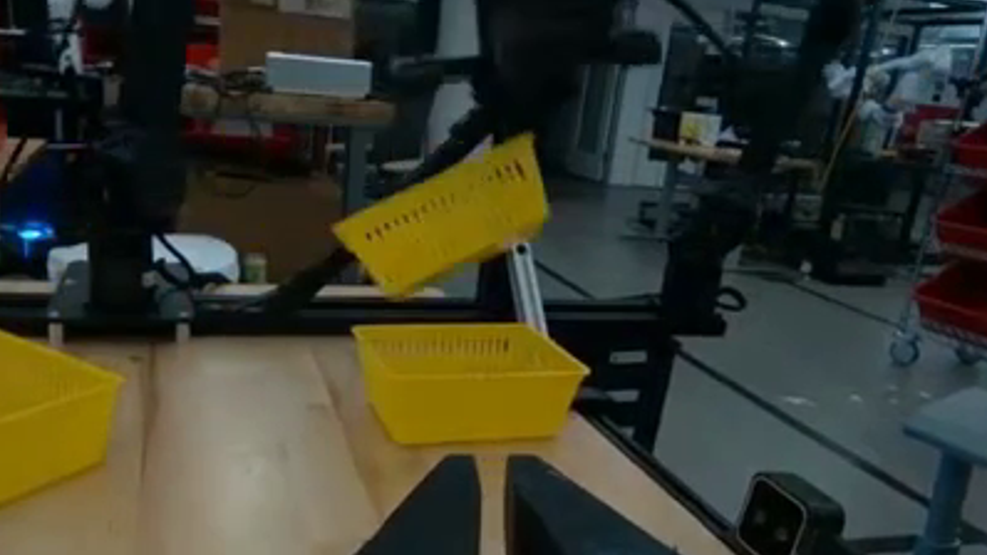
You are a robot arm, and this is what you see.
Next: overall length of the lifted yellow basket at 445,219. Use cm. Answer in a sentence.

The object referred to as the lifted yellow basket at 445,219 is roughly 15.0 cm long.

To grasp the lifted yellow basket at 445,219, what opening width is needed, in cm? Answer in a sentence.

The breadth of the lifted yellow basket at 445,219 is about 6.7 cm.

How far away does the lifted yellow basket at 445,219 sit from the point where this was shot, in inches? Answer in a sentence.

The z-distance from the camera to the lifted yellow basket at 445,219 is 24.0 in.

